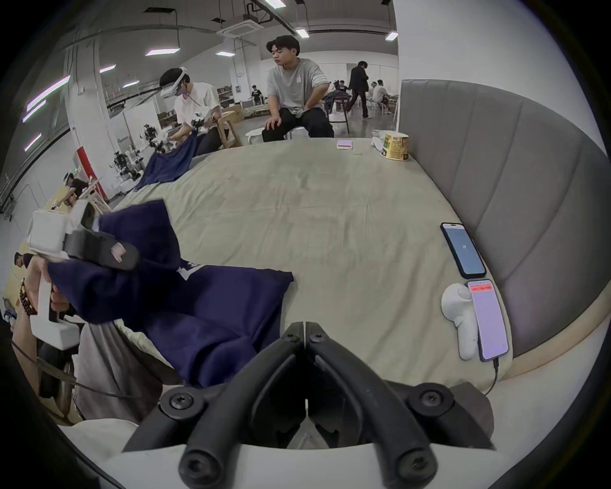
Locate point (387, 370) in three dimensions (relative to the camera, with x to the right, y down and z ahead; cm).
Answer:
(11.7, 17.9, 20.2)

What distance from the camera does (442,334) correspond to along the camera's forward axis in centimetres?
21.7

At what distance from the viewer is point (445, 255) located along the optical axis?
12.48 inches

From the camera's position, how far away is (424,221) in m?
0.39

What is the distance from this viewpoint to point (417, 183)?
1.690 ft

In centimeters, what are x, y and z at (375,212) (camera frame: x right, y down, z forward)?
(17.4, -8.3, 42.9)

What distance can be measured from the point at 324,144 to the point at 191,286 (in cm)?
86.3

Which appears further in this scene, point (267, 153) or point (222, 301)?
point (267, 153)

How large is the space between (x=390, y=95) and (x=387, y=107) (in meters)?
0.57

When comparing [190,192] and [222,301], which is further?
[190,192]

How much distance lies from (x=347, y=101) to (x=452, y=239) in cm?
305.9

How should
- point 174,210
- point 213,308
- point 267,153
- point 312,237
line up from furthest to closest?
point 267,153 > point 174,210 > point 312,237 > point 213,308

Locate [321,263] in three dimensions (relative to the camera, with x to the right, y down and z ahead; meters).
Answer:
(0.030, 0.035, 0.343)

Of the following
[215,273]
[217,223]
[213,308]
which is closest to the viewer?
[213,308]

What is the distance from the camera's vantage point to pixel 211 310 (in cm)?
27.2

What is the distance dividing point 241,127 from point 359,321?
6.32 m

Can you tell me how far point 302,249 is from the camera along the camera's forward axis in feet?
1.22

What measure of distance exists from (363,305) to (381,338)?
0.06 meters

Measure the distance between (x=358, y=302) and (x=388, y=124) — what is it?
4.90 m

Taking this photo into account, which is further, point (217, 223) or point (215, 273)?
point (217, 223)

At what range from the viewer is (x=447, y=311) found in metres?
0.23

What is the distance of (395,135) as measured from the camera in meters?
0.60

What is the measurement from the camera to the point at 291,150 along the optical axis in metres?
0.81
